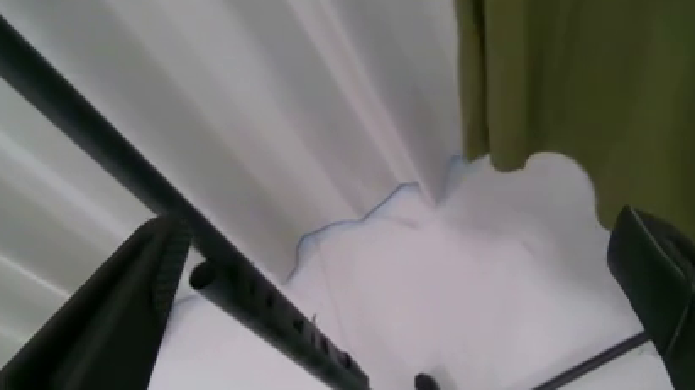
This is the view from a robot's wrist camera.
The spot at 21,313 — depth (millimeters)? Reply in plain English. Answer: That's 1216 millimeters.
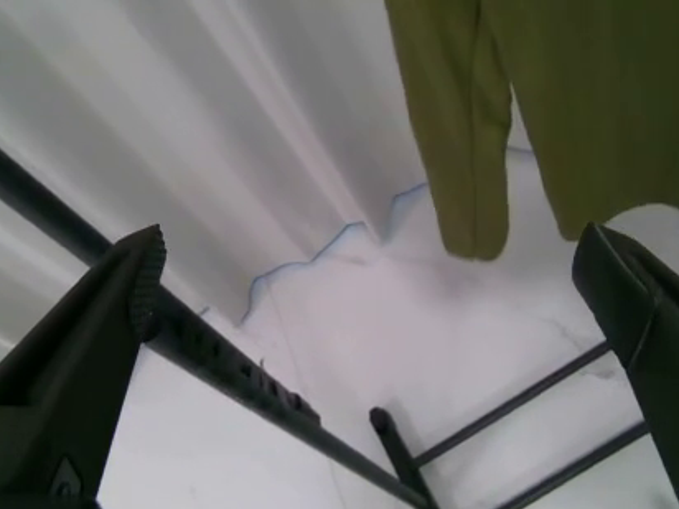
The spot at 411,494 — depth (millimeters)? Reply in plain English. Answer: That's 836 millimeters.
